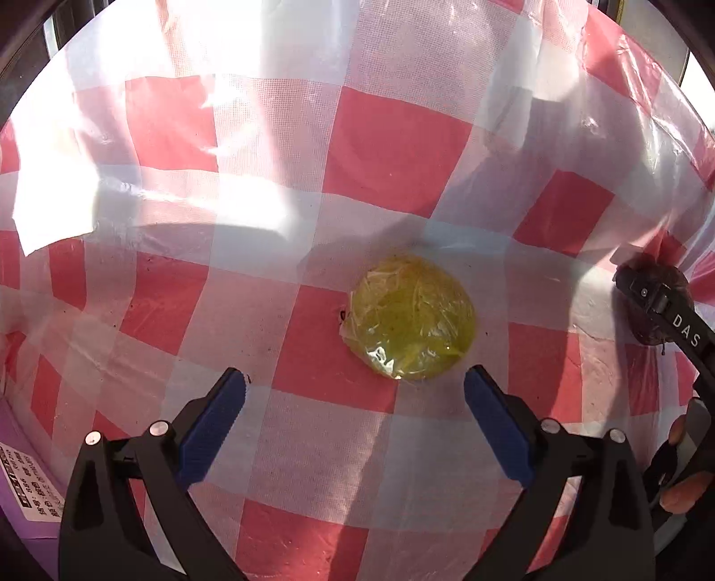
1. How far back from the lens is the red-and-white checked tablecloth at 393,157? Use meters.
around 0.109 m
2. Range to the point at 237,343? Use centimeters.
around 12.7 cm
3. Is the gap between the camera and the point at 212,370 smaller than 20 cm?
yes
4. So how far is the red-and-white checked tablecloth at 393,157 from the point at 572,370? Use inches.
around 5.9 in
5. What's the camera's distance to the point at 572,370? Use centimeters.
around 11.8 cm
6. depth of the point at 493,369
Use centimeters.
around 12.1 cm
